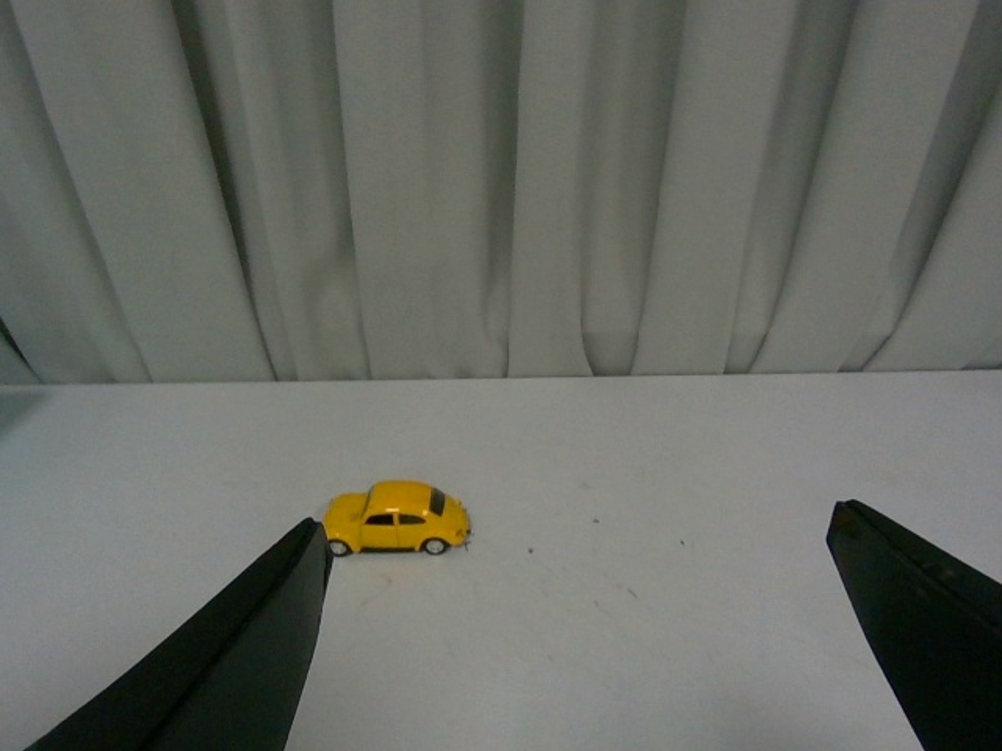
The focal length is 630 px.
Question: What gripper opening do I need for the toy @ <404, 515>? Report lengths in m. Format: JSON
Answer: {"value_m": 0.046}

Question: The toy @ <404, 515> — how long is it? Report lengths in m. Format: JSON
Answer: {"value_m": 0.096}

